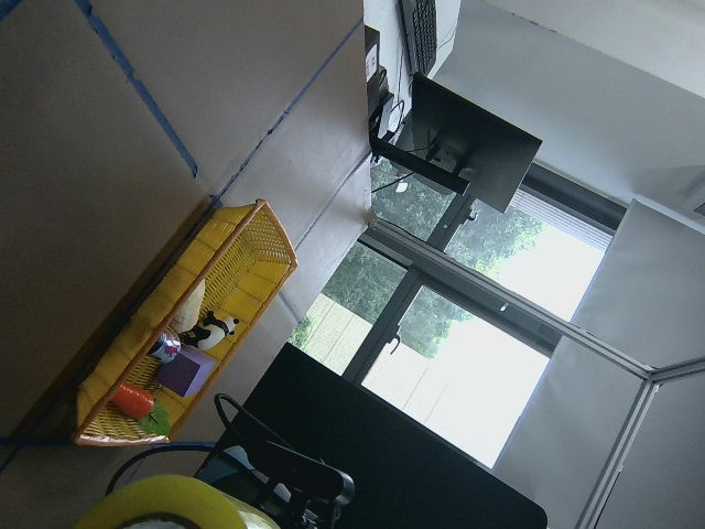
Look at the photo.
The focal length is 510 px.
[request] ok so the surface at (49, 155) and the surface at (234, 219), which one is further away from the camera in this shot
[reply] The surface at (234, 219)
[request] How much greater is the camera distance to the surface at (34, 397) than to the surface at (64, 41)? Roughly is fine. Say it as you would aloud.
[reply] Twenty centimetres
